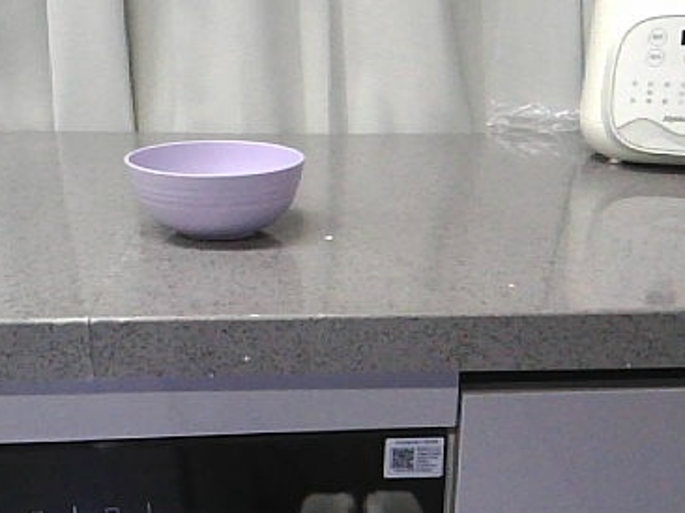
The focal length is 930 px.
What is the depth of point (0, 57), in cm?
110.1
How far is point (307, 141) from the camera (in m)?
1.100
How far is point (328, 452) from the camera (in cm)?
61.6
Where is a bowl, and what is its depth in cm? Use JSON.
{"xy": [210, 190], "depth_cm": 65.0}
